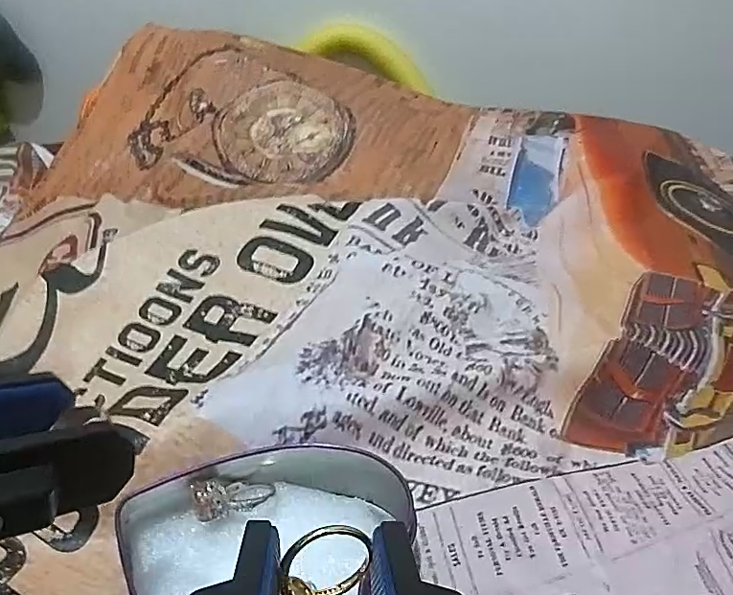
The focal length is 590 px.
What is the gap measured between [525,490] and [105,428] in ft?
0.551

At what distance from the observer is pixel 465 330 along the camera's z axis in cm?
29.1

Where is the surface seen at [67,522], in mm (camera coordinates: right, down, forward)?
(-116, 85, 196)

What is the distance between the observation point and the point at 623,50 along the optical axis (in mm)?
1143

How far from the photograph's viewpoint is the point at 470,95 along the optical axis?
129.5 centimetres

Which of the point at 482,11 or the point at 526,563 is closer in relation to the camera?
the point at 526,563

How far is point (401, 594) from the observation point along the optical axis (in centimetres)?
8.8

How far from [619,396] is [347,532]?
181mm

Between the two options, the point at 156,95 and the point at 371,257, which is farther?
the point at 156,95

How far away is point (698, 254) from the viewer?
0.463 meters

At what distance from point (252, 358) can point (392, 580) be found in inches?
7.12

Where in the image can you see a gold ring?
[326, 563]

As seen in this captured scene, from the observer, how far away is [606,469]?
0.234m

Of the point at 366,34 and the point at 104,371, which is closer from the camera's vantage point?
the point at 104,371

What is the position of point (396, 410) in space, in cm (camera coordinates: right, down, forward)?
(1.3, 4.7, 24.4)

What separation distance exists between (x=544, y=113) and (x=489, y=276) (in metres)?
0.496

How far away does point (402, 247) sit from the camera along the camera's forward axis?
33.8 cm

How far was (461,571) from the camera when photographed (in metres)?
0.193
